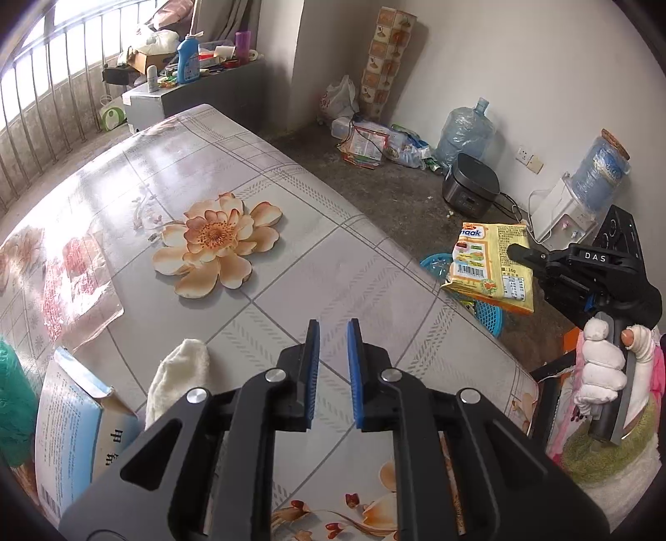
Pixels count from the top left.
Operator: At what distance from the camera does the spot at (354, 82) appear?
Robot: roughly 123.6 centimetres
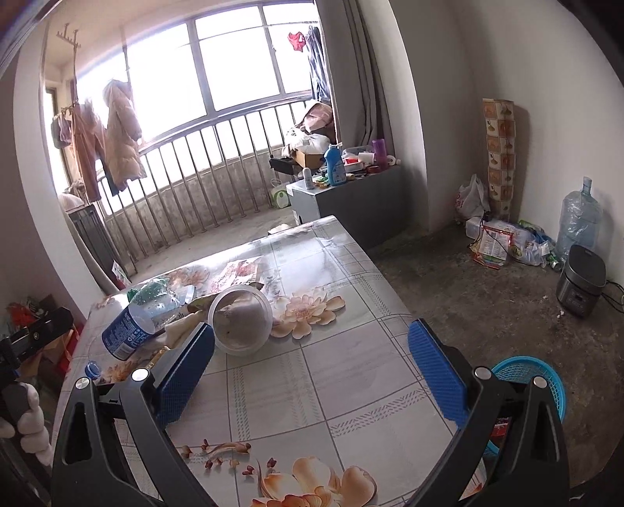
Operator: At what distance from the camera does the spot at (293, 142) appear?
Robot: roughly 154.2 centimetres
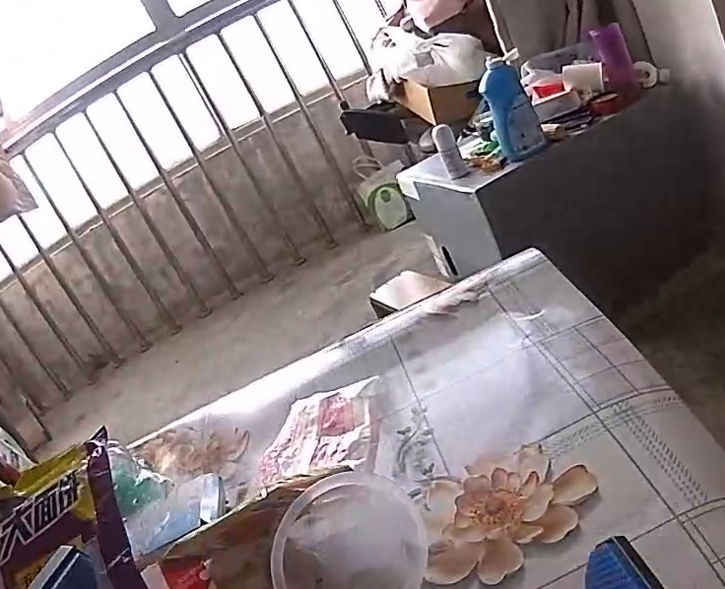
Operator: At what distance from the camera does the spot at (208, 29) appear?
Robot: roughly 214.9 centimetres
